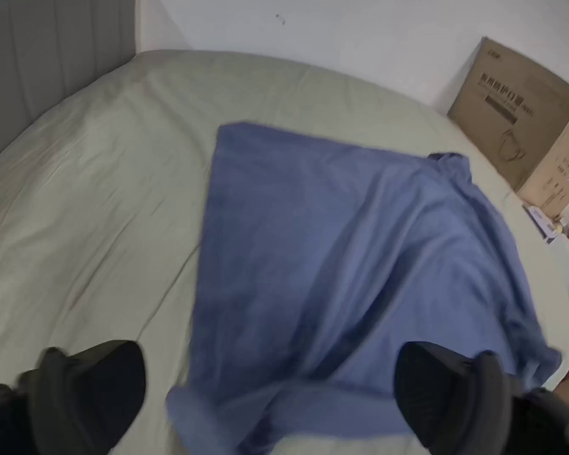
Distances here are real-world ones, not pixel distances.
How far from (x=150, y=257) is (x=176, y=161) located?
0.154 metres

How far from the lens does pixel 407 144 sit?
1.720ft

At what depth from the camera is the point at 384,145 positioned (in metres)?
0.483

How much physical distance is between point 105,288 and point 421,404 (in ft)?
0.818

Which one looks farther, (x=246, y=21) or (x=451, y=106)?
(x=451, y=106)

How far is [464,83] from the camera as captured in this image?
0.853 metres

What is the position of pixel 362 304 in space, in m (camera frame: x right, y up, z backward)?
(0.078, -0.076, -0.226)

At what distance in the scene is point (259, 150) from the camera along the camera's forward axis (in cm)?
35.2

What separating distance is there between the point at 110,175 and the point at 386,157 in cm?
45.0

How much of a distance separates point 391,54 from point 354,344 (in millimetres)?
1118

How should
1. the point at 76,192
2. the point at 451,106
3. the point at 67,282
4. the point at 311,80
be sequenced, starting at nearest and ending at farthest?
the point at 67,282, the point at 76,192, the point at 311,80, the point at 451,106

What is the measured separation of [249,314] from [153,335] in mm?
86

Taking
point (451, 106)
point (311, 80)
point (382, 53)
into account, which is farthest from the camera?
point (451, 106)

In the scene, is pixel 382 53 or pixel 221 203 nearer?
pixel 221 203

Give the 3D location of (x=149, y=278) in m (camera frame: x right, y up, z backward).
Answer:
(-0.128, -0.048, -0.203)

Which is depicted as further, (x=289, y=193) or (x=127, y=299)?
(x=289, y=193)

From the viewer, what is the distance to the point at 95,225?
0.220 m

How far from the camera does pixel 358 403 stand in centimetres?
16.6

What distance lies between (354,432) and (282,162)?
0.333m

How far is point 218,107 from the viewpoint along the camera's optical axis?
43.1 centimetres

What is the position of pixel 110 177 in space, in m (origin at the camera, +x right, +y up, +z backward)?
(-0.233, 0.068, -0.267)

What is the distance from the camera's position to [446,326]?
0.221 metres

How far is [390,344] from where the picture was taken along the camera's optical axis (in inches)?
7.85
